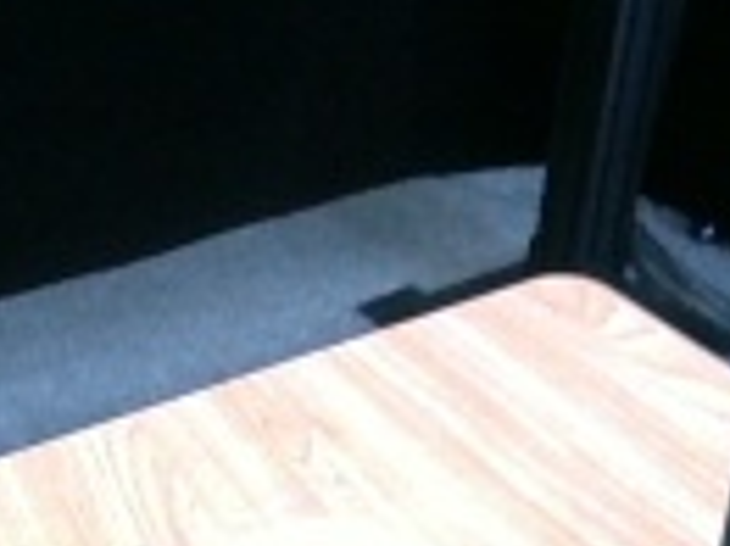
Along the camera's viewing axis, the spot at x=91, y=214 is 1366 millimetres out.
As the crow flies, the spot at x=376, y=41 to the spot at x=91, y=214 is 394 millimetres.
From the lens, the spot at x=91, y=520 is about 451 millimetres away.
